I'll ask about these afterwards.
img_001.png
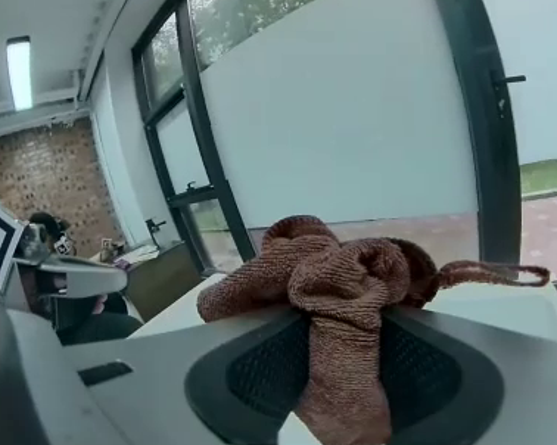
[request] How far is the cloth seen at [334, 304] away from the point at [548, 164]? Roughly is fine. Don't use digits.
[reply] Forty-four inches
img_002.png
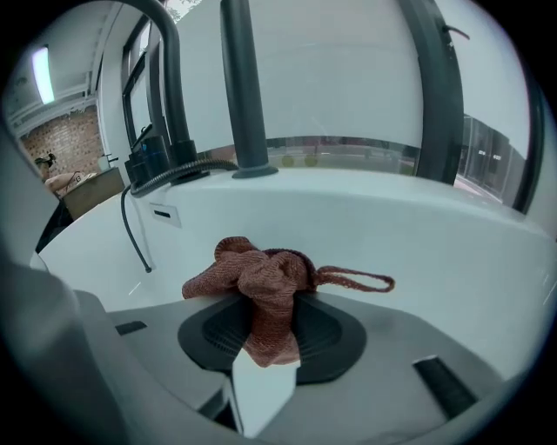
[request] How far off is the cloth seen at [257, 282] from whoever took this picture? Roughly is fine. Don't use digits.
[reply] Three inches
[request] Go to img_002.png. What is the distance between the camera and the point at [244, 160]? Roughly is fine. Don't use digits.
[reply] Four inches
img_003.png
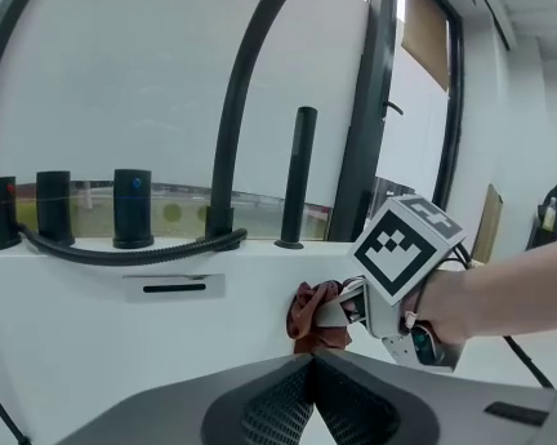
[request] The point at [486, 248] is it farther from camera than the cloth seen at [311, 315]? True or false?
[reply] True
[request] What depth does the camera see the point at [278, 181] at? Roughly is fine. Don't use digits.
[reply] Thirty inches
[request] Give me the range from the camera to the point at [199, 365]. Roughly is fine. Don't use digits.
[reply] Eight inches
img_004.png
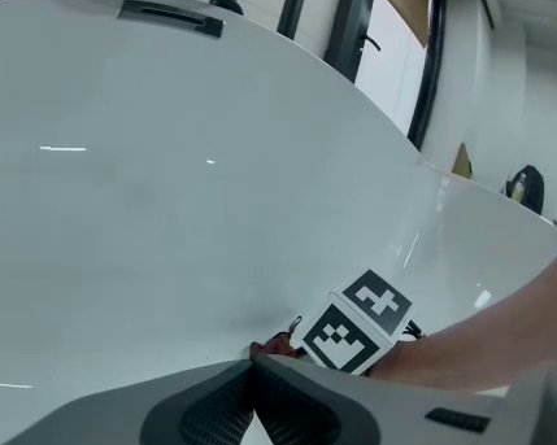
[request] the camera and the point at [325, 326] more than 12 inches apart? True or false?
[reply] False
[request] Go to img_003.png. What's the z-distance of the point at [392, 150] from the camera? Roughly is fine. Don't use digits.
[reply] Thirty-six inches
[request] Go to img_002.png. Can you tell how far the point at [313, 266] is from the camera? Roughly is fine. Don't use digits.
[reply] Four inches
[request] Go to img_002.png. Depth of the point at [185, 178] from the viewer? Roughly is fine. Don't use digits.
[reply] Five inches
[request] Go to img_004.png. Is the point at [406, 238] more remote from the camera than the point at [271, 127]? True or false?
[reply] True
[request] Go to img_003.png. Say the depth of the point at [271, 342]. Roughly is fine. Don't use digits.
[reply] Nine inches
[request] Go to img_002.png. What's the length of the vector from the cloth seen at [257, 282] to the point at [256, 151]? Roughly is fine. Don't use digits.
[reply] Four inches
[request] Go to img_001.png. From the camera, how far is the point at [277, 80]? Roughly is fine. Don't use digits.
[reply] Forty-four inches
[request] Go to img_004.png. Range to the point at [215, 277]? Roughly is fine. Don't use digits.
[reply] Nine inches
